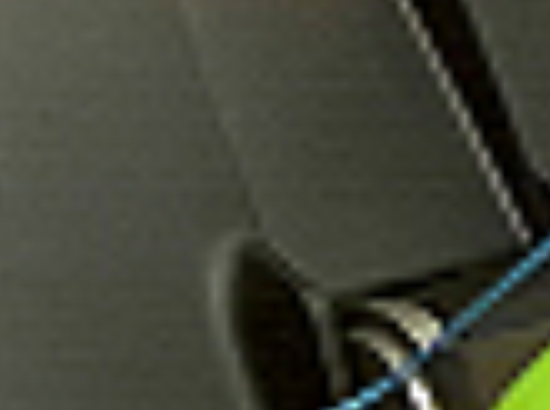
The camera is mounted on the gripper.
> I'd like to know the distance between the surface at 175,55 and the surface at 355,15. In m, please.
0.158
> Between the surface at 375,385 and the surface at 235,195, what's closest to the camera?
surface at 375,385
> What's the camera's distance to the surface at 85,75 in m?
0.484
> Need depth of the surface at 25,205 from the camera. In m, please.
0.446
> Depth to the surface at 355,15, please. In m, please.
0.615
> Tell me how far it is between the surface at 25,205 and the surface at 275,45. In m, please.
0.206
